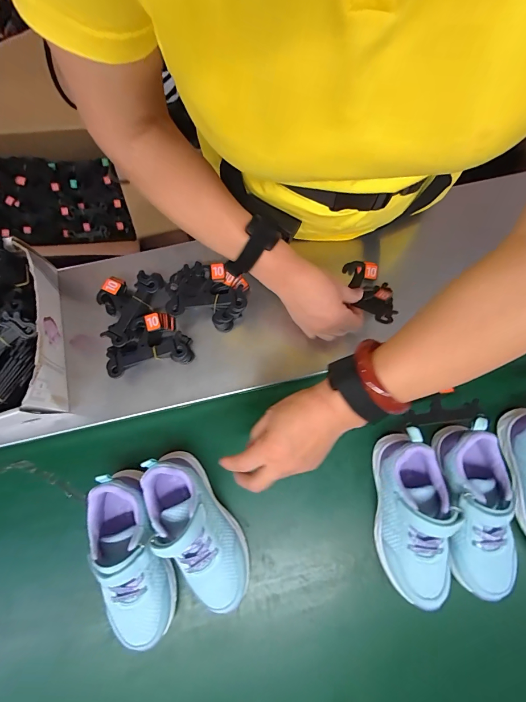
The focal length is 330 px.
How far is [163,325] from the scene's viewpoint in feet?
1.468

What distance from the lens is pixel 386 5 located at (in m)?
0.145

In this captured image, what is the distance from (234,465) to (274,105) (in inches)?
11.38

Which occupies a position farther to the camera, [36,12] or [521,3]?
[36,12]

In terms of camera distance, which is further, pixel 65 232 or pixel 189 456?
pixel 65 232

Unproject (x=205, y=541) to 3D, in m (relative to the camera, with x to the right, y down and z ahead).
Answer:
(-0.065, 0.214, 0.369)

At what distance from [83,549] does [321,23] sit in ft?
1.850

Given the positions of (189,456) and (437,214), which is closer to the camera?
(189,456)

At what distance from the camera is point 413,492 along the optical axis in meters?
0.382

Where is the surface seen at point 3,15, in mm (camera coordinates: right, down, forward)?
(-849, -1097, 1069)

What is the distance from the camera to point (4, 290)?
1.500 ft

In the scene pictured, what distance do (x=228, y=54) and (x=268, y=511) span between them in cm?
45.7

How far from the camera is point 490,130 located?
7.28 inches

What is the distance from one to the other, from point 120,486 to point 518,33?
1.567ft

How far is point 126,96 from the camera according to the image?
259 millimetres

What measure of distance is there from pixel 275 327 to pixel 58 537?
0.415m

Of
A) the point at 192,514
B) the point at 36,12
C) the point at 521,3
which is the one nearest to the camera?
the point at 521,3

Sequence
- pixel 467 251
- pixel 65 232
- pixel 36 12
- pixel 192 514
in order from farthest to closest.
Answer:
1. pixel 65 232
2. pixel 467 251
3. pixel 192 514
4. pixel 36 12

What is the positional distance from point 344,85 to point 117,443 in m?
0.453

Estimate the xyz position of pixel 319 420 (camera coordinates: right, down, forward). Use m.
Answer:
(0.050, 0.063, 0.294)

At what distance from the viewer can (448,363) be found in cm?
23.9

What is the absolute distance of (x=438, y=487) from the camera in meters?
0.384

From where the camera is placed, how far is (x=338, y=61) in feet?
0.543
